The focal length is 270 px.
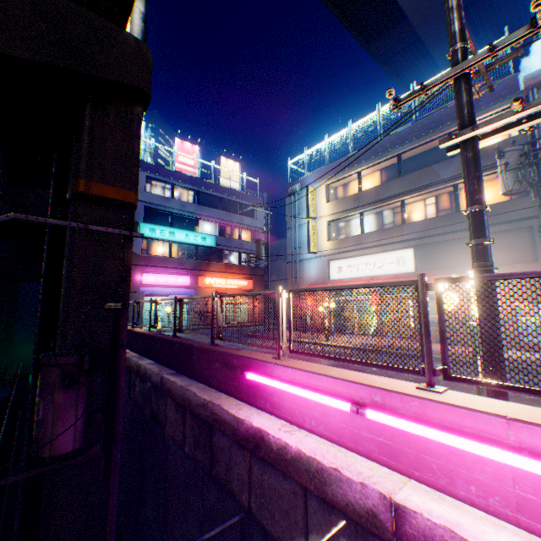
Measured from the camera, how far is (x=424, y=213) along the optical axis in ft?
53.6

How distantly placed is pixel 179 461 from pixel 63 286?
4.98 metres

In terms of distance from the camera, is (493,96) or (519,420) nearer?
(519,420)

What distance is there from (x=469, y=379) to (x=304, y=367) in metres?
2.08

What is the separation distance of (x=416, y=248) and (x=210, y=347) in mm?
14094

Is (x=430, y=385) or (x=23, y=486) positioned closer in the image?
(x=430, y=385)

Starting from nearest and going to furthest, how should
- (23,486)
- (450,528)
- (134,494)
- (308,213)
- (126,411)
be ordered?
(450,528) → (23,486) → (134,494) → (126,411) → (308,213)

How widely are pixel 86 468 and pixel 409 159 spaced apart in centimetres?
2080

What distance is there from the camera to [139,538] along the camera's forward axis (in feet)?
25.6

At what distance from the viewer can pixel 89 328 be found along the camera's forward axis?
258 inches

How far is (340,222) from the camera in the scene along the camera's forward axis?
2102cm

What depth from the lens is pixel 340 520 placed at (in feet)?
9.78

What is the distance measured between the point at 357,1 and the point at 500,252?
2276cm

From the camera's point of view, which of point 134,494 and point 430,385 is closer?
point 430,385

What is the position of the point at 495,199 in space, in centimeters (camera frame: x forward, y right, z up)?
(1380, 1149, 364)

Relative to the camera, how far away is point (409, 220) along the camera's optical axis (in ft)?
55.8

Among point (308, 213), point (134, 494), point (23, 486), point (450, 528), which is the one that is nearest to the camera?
point (450, 528)

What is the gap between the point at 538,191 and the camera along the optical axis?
9.56 meters

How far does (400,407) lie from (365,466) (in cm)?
73

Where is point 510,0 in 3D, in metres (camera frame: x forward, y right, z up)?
(21.38, 18.94, 21.34)

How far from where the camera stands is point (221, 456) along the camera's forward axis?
15.9 ft

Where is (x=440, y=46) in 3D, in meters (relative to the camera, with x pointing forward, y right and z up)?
(23.61, 14.87, 19.51)

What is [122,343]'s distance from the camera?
18.2ft
